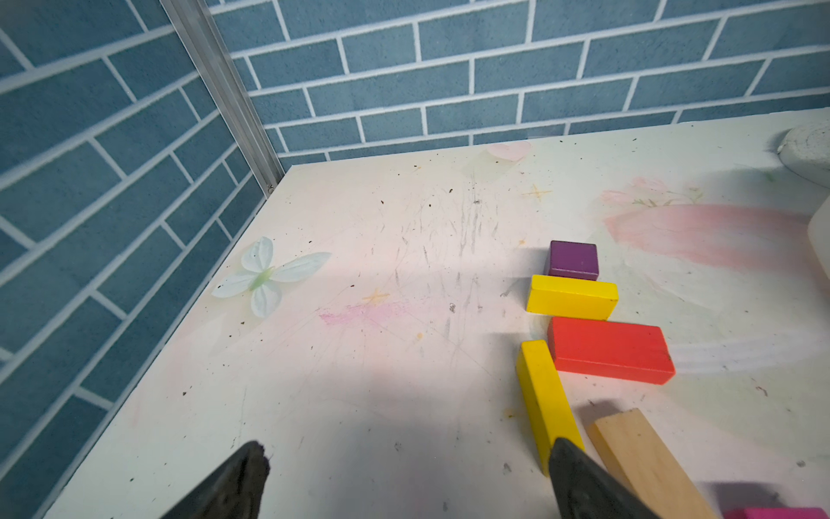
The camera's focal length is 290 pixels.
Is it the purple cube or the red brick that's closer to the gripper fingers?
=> The red brick
